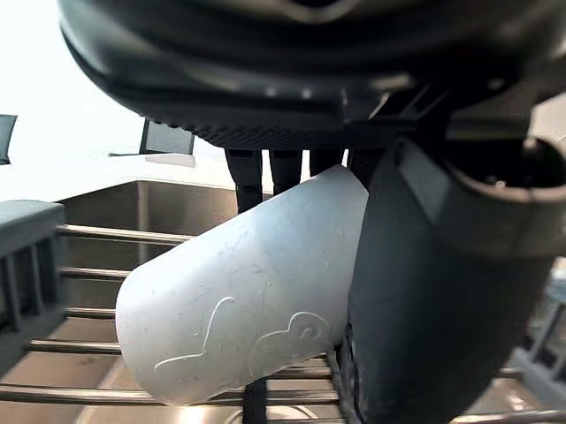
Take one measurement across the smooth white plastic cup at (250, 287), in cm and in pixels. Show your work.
Real size ~ 5.9 cm
Edge pixels: (218, 225), (289, 364)
Size in pixels = sqrt((289 - 218)**2 + (364 - 225)**2) = 156 px
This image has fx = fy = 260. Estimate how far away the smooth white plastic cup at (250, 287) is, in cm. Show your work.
Distance = focal length * real size / size in pixels = 260 * 5.9 / 156 = 9.8 cm
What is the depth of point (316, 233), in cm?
8.6
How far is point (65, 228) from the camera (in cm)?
12.0
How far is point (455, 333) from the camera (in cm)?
4.8
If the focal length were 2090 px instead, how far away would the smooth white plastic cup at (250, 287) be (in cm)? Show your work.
Distance = focal length * real size / size in pixels = 2090 * 5.9 / 156 = 79.0 cm
